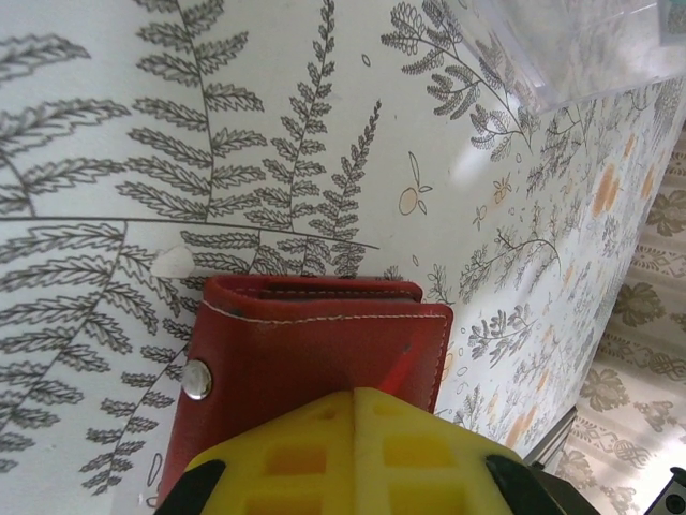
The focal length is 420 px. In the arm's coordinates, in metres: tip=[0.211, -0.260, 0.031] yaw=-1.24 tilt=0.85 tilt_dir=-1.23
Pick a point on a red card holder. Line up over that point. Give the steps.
Red card holder: pixel (311, 349)
Spot straight below the gripper: (299, 375)
Offset right in the image ~ -0.009 m, after correcting for the viewing angle (in raw pixels, the point is right of the landing spot)
Offset up in the image ~ 0.022 m
Image right, in the arm's axes = (cos(yaw), sin(yaw)) = (cos(-1.24), sin(-1.24)) = (0.325, -0.946)
Image up, in the arm's axes = (-sin(yaw), cos(yaw)) = (0.946, 0.325)
Move = offset right * image right + offset up * image up = -0.009 * (0.325, -0.946) + 0.022 * (0.946, 0.325) = (0.018, 0.016) m
Goal = tip + move = (0.211, -0.260) + (0.018, 0.016) = (0.229, -0.244) m
Distance to move = sqrt(0.018**2 + 0.016**2) = 0.024 m
Lined up before the move (within 0.02 m)? 0.024 >= 0.02, so no
